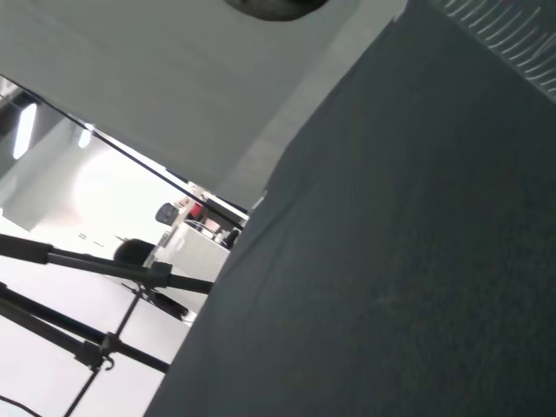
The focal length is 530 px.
What is the depth value of point (220, 49)? Roughly is fine. Tell me briefly. Answer: Close to 67 inches.
Estimate depth: point (532, 322). Roughly is fine. Tell me briefly. Answer: About 6 inches.
Tell me how far into the scene point (290, 306) sits, measured from the camera. Roughly is fine. Tell me briefly. Answer: About 15 inches from the camera.
Looking at this photo, would you say point (70, 148) is nearer to the camera than point (377, 120)? Answer: no
Is point (382, 198) in front of point (305, 136), as seen from the camera? Answer: yes
How far do you reckon point (70, 148) is from point (377, 120)? Roughly is fine. Tell me briefly. Answer: Close to 274 inches.
